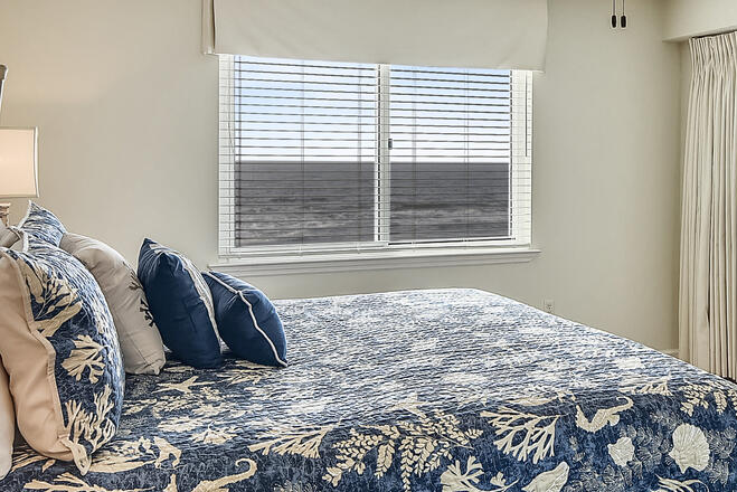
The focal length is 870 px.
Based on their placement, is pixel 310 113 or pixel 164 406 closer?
pixel 164 406

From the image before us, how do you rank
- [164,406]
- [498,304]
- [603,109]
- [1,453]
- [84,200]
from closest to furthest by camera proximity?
[1,453] < [164,406] < [498,304] < [84,200] < [603,109]

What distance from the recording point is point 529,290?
5.53m

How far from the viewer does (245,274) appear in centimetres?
497

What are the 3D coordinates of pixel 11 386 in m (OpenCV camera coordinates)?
(-0.73, 0.28, 2.04)

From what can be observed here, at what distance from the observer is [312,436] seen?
6.88 ft

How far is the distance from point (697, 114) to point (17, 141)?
12.9ft

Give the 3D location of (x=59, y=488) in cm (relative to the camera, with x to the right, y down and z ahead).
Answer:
(-60, 48, 195)

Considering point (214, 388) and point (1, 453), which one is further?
point (214, 388)

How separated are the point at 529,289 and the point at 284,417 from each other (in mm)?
3530

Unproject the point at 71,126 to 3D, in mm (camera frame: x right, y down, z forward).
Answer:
(-1450, -615, 4668)

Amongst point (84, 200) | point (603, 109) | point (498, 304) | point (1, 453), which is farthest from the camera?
point (603, 109)

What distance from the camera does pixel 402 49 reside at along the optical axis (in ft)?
16.6

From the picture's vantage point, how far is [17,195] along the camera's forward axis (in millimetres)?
3791

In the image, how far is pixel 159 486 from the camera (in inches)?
77.7

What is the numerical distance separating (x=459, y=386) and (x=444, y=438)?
0.30 m

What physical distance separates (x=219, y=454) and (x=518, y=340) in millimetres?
1215

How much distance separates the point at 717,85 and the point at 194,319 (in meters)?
3.96

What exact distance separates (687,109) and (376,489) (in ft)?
14.4

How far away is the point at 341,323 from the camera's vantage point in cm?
342

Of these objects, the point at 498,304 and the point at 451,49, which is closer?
the point at 498,304

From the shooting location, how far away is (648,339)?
5838mm

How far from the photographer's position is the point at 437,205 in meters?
5.36
